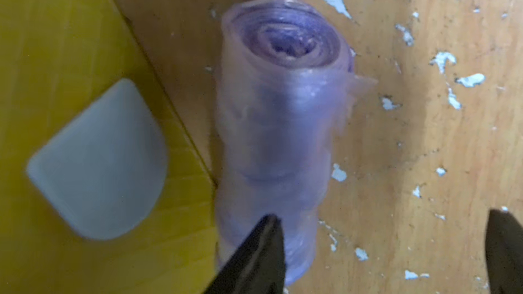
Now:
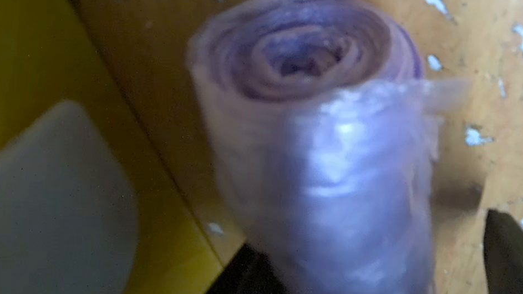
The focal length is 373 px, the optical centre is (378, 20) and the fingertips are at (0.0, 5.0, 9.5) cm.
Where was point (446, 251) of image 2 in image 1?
[389, 197]
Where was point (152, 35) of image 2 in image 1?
[174, 41]
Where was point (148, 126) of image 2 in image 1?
[175, 102]
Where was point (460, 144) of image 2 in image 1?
[379, 109]
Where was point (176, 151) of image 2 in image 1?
[193, 120]
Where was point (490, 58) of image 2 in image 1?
[385, 47]
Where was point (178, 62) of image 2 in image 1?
[192, 55]
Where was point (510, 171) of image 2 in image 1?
[419, 129]
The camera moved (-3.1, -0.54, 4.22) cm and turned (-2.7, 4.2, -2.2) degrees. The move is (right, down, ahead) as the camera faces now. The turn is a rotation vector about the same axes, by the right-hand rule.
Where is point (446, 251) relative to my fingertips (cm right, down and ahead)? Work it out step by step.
Same point in image 1: (389, 197)
Lens distortion: small
Corrected for the turn = (389, 197) rotated by (2.7, -4.2, 2.2) degrees = (355, 176)
Parallax in x = 355 − 446 = -91 px
Pixels from centre = 355 − 378 = -23 px
Depth = (focal length × move right − pixels from centre × move ahead) / parallax = (373 × (-3.1) − (-23) × 4.22) / (-91) = (-1156.3 − (-97.06)) / (-91) = -1059.24 / (-91) = 11.6 cm
Right of the camera ≈ 2.1 cm
Down from the camera ≈ 6.7 cm
From the fingertips = (right, down, depth) − fingertips = (2.1, 6.7, 11.6) − (0.0, 5.0, 9.5) = (2.1, 1.7, 2.1) cm
Between the fingers? no
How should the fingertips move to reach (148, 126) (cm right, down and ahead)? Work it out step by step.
Same point in image 1: (175, 102)
Lens distortion: small
Corrected for the turn = (175, 102) rotated by (2.7, -4.2, 2.2) degrees = (137, 78)
Parallax in y = 78 − 126 = -48 px
Pixels from centre = 78 − 20 = 58 px
Depth = (focal length × move down − pixels from centre × move ahead) / parallax = (373 × (-0.54) − 58 × 4.22) / (-48) = (-201.42 − 244.76) / (-48) = -446.18 / (-48) = 9.3 cm
Right of the camera = (x − centre x) × depth / focal length = (148 − 378) × 9.3 / 373 = -5.7 cm
Down from the camera = (y − centre y) × depth / focal length = (126 − 20) × 9.3 / 373 = 2.6 cm
From the fingertips = (right, down, depth) − fingertips = (-5.7, 2.6, 9.3) − (0.0, 5.0, 9.5) = (-5.7, -2.4, -0.2) cm
Between the fingers? no
